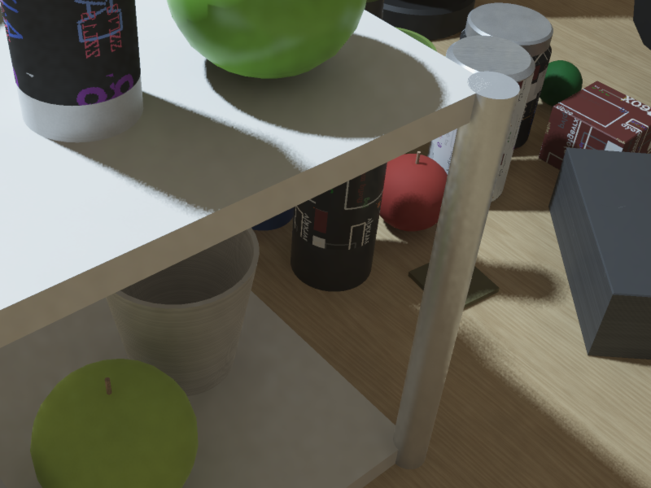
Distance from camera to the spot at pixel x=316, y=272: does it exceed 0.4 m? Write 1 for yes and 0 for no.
1

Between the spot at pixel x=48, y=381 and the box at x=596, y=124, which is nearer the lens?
spot at pixel x=48, y=381

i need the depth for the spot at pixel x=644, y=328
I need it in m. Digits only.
0.57

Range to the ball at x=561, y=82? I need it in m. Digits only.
0.79

